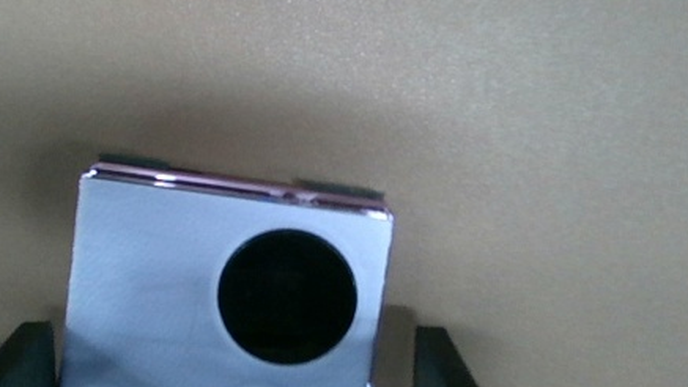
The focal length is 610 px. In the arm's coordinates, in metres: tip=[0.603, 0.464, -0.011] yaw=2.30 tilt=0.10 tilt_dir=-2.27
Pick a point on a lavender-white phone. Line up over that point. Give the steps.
Lavender-white phone: at (153, 274)
Going straight down, the gripper lands at: (240, 338)
Error right in the image ~ -0.019 m
Error up in the image ~ 0.024 m
Image right, in the arm's axes = (cos(yaw), sin(yaw)) = (cos(2.30), sin(2.30)) = (-0.666, 0.746)
Image up, in the arm's axes = (-sin(yaw), cos(yaw)) = (-0.746, -0.666)
Move = error right * image right + error up * image up = -0.019 * (-0.666, 0.746) + 0.024 * (-0.746, -0.666) = (-0.005, -0.030) m
New position = tip + move = (0.603, 0.464) + (-0.005, -0.030) = (0.598, 0.434) m
Distance to move = sqrt((-0.005)**2 + (-0.030)**2) = 0.030 m
Lined up before the move (within 0.02 m)? 0.030 >= 0.02, so no
